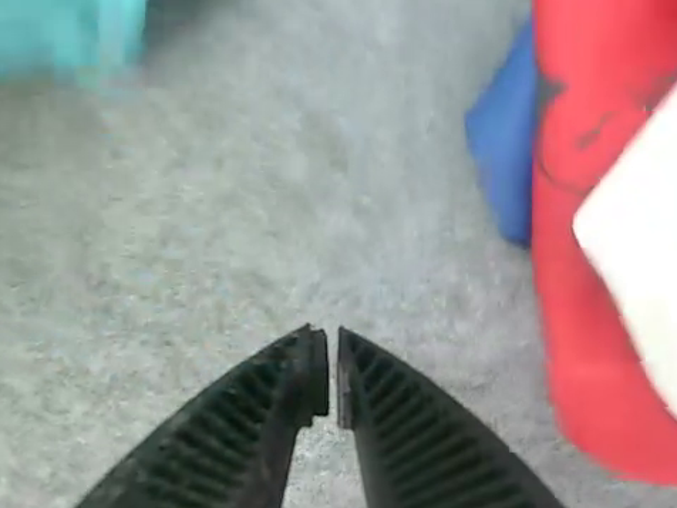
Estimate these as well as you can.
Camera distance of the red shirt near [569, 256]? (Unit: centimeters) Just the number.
14.7

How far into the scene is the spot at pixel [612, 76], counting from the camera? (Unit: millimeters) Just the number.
128

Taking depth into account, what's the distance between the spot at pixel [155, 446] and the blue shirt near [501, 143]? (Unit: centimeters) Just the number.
10.1

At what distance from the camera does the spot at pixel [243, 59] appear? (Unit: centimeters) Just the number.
16.6

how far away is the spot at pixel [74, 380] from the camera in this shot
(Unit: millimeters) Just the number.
206

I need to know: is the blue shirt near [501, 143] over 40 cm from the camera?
no

